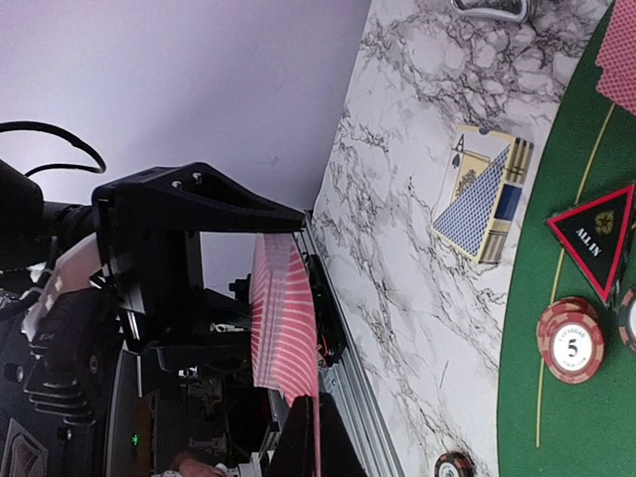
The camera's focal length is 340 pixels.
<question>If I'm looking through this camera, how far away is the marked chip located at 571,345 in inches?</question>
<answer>5.5 in</answer>
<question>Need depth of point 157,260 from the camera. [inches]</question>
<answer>6.6 in</answer>
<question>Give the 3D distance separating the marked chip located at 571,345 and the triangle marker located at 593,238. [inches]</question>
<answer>2.3 in</answer>
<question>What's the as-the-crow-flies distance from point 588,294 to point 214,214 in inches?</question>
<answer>8.0 in</answer>
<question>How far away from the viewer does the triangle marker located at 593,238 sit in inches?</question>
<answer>5.4 in</answer>
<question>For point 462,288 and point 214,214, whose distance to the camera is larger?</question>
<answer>point 462,288</answer>
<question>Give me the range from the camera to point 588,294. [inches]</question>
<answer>5.7 in</answer>
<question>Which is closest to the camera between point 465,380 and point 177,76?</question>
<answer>point 465,380</answer>
